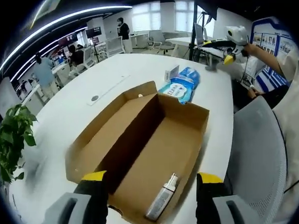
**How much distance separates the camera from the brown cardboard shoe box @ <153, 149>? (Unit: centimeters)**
27.1 cm.

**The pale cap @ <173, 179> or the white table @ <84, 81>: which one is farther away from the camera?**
The white table.

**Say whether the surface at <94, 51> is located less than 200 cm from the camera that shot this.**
No.

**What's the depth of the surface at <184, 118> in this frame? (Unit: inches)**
11.8 in.

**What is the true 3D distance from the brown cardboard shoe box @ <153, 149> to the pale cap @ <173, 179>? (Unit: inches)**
4.0 in.

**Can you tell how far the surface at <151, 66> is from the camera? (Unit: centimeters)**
66.4 cm.

